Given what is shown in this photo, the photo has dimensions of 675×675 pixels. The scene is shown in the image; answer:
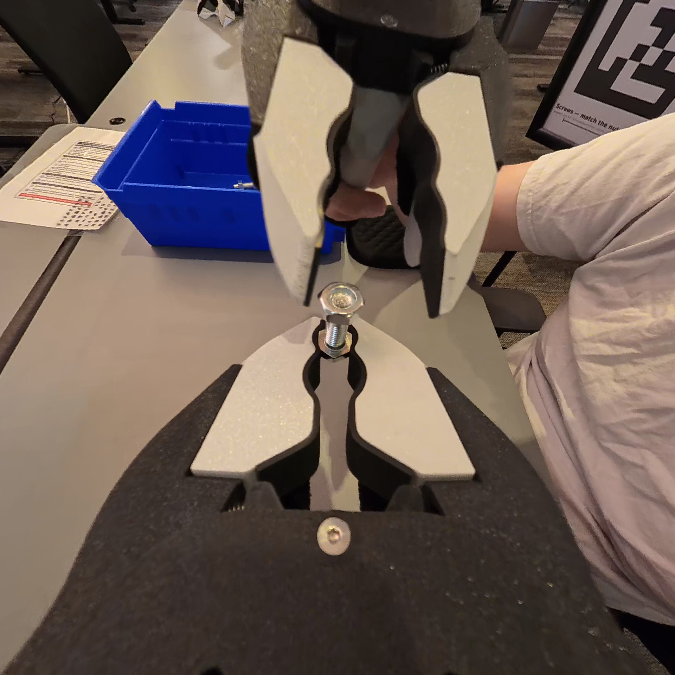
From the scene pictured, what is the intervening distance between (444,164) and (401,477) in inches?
3.89

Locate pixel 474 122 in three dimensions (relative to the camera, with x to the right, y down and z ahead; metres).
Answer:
(0.049, -0.077, 0.102)

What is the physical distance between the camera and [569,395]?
0.303 meters

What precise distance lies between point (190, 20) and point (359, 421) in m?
1.582

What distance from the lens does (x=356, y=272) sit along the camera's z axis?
41.4 cm

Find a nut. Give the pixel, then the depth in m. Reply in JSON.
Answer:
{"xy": [338, 351], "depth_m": 0.109}

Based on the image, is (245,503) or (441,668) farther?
(245,503)

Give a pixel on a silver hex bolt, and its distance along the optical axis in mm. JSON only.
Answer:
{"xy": [340, 300], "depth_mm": 91}

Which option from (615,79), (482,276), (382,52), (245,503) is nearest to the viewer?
(245,503)

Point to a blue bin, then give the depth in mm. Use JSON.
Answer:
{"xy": [190, 215], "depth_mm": 359}

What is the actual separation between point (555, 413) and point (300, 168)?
37.2 cm

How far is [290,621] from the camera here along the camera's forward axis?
1.58 inches

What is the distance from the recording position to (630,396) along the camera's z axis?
0.834ft

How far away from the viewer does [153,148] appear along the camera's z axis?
1.377ft

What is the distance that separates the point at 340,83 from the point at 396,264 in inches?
12.92

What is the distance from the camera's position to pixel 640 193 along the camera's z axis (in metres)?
0.239

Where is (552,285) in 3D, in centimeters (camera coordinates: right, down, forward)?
(105.0, -25.2, 138.5)

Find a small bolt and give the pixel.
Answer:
(243, 185)

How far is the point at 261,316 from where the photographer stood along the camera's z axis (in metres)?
0.365

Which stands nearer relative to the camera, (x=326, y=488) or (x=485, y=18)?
(x=485, y=18)

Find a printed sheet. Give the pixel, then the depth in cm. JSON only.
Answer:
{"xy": [62, 182], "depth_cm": 47.4}

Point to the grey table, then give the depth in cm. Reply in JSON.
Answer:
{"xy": [109, 347], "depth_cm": 33.0}

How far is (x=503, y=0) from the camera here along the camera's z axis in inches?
147.63
